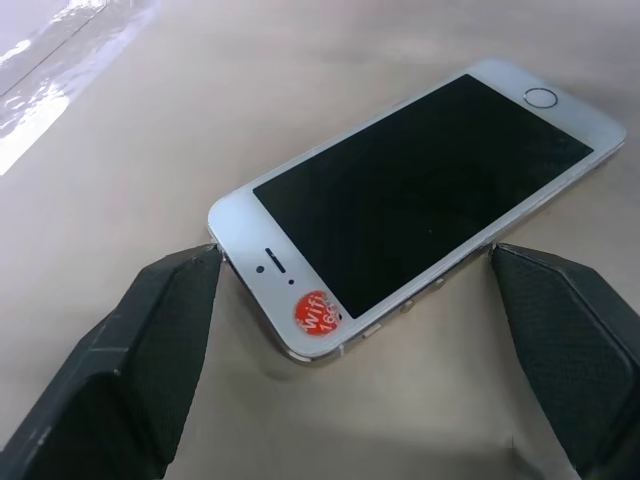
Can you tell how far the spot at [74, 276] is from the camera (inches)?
4.3
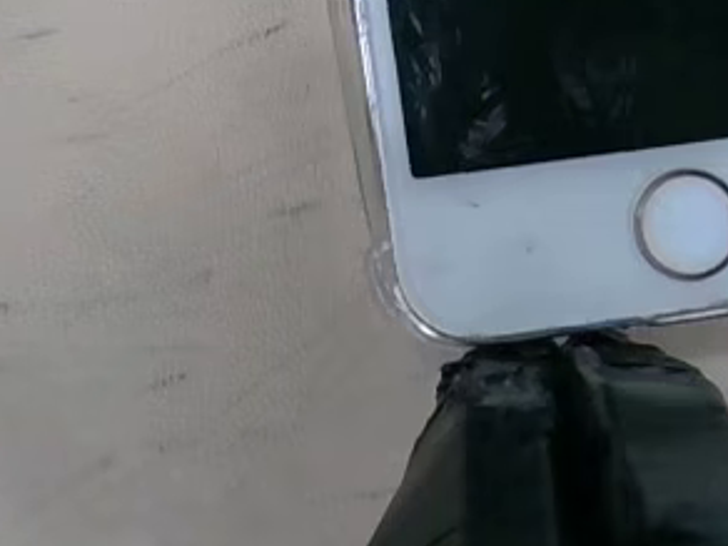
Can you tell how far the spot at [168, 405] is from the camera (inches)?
4.1
